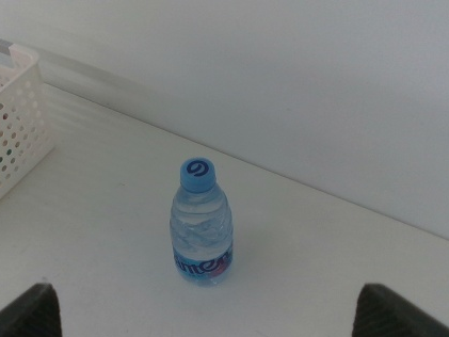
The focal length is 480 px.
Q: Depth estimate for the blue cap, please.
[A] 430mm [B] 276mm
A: A
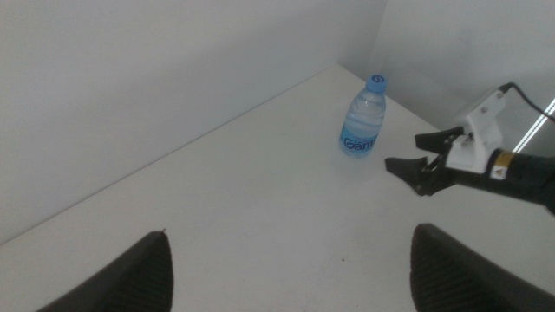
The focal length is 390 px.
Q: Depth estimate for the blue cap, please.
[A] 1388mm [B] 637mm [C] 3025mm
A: B
